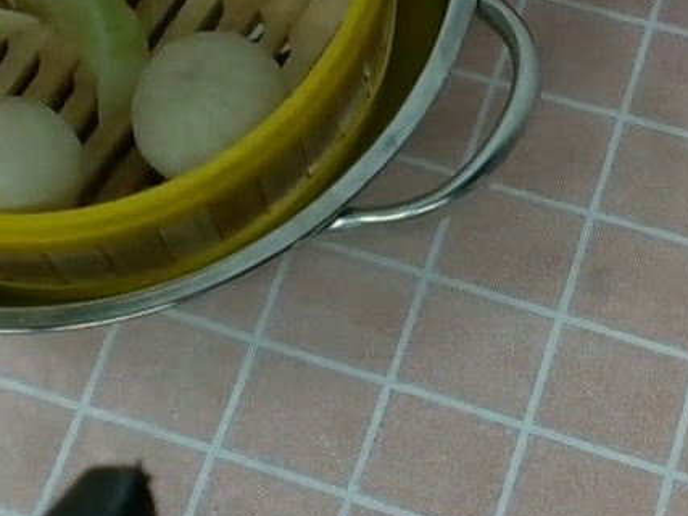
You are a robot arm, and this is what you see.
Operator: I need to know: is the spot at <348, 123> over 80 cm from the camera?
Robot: No
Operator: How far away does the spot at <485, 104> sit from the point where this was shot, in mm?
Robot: 528 mm
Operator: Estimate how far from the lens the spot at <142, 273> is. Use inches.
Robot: 17.8 in
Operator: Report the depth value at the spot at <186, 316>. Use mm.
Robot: 510 mm
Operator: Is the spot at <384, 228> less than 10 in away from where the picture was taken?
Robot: No
